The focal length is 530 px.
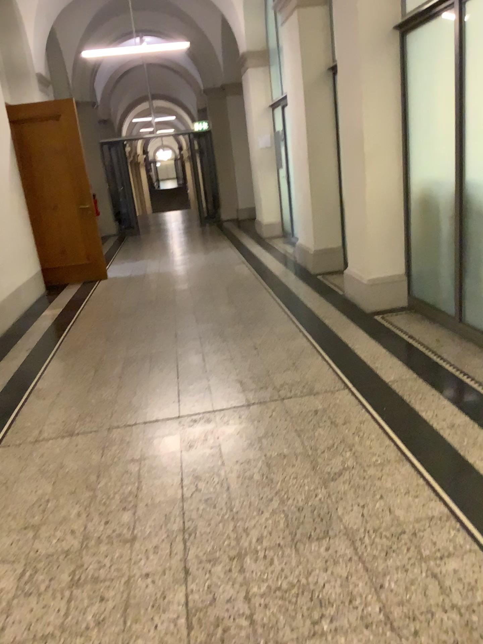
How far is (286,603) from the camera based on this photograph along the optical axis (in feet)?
5.60

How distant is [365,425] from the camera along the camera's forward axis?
275 centimetres

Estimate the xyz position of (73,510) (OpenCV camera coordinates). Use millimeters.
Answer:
(-734, 825, 2314)

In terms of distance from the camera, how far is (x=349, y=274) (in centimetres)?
477

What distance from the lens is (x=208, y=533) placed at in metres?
2.08

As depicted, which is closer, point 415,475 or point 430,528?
point 430,528

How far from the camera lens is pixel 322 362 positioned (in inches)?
143

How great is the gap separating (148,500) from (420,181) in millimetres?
3147

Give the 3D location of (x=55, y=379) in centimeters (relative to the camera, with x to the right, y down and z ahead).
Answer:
(-136, 43, 388)

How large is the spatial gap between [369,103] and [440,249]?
4.25 feet

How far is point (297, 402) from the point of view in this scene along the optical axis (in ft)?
10.2

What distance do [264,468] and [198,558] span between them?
24.3 inches

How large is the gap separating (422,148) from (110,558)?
11.6 ft

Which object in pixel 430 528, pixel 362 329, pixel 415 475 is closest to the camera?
pixel 430 528

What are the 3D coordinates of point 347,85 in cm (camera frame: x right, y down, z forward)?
(82, -183, 418)

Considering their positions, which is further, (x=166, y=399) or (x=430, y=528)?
(x=166, y=399)

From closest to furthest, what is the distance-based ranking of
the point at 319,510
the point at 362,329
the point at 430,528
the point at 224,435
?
1. the point at 430,528
2. the point at 319,510
3. the point at 224,435
4. the point at 362,329

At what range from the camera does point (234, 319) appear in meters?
4.78

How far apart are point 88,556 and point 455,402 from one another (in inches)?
78.1

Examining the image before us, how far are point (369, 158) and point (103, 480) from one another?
3.18 metres

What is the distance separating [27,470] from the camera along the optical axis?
2695 millimetres

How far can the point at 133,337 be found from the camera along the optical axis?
465 centimetres

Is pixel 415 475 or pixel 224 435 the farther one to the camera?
pixel 224 435
